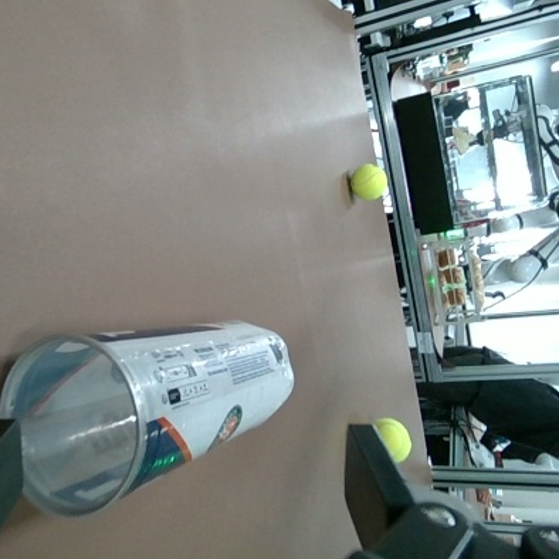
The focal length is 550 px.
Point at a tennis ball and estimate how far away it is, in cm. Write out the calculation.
Location: (366, 180)
Edges: (368, 163), (368, 199)
Apparent span = 199 - 163 = 36 px
Physical span: about 6.6 cm
Depth = focal length * physical span / apparent span = 550 * 6.6 / 36 = 100.8 cm
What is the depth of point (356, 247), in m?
1.01
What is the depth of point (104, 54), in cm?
36.0
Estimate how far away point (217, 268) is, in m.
0.47
